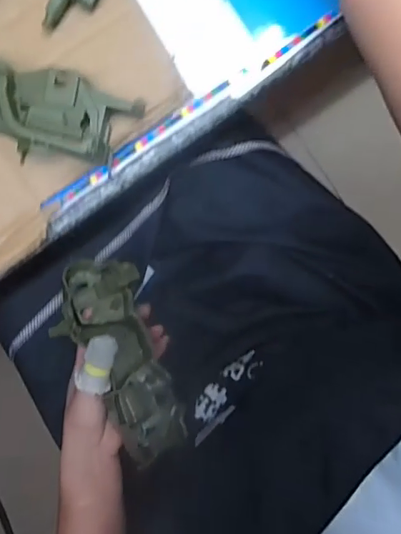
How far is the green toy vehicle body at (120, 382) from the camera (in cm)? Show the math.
Opposite edges: (79, 260), (144, 468)
Real size ≈ 19.1 cm
Apparent size = √((144 − 79)² + (468 − 260)²) = 218 px
Focal length ≈ 480 px
Depth = focal length × real size ÷ apparent size = 480 × 19.1 ÷ 218 = 42.1 cm
